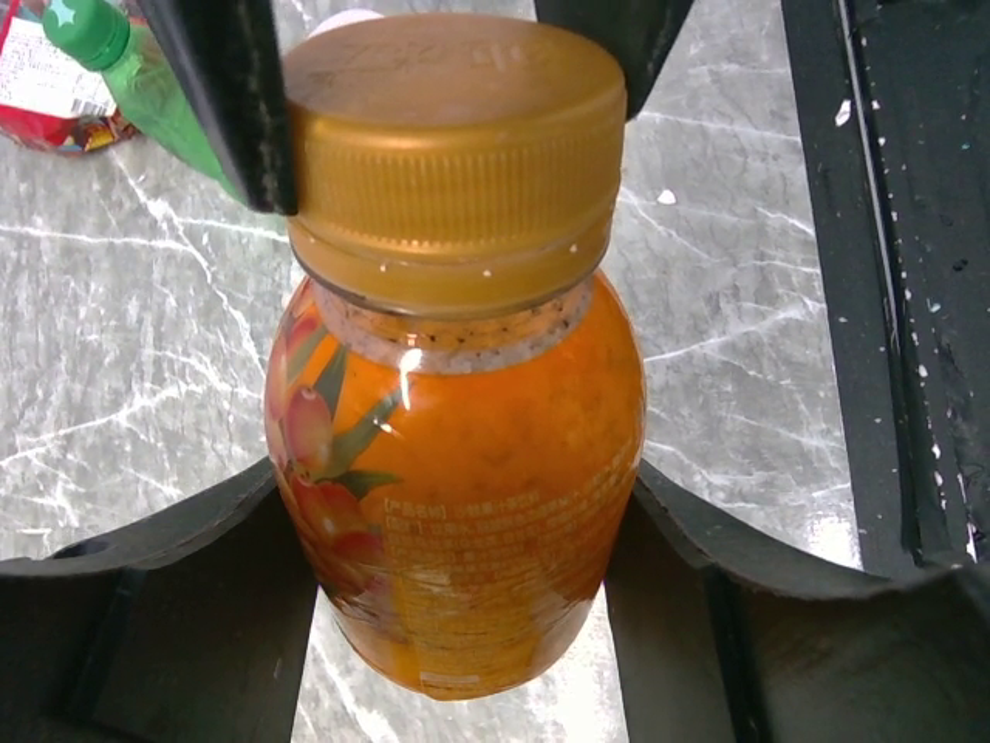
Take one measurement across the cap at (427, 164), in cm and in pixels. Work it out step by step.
Actual size ≈ 3.5 cm
Edges: (296, 164), (619, 164)
Size in the image = 619 - 296 = 323 px
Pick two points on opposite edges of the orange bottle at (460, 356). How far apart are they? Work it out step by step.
Actual size ≈ 5.6 cm
Edges: (271, 356), (638, 356)
Size in the image = 638 - 271 = 367 px
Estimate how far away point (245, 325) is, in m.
0.41
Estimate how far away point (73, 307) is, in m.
0.45
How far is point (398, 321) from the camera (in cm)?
7.2
